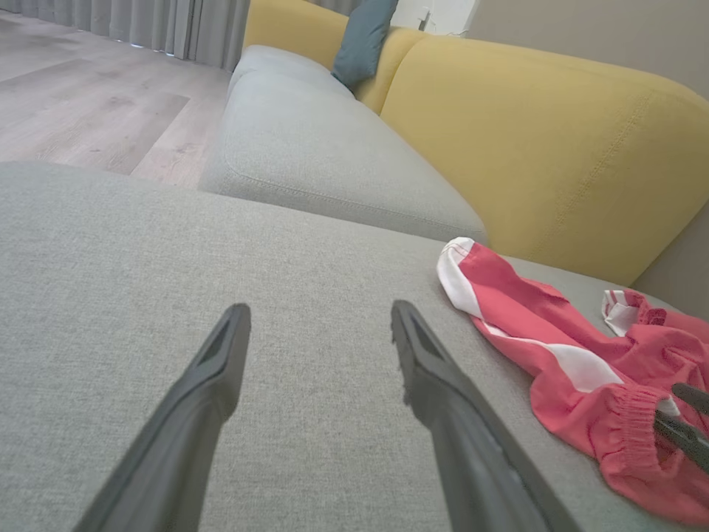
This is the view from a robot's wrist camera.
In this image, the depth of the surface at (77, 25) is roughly 277 centimetres.
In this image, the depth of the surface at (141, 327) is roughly 21 centimetres.
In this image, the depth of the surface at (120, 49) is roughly 262 centimetres.
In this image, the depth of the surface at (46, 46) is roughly 207 centimetres.
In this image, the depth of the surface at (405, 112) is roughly 135 centimetres.
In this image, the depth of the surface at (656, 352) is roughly 31 centimetres.
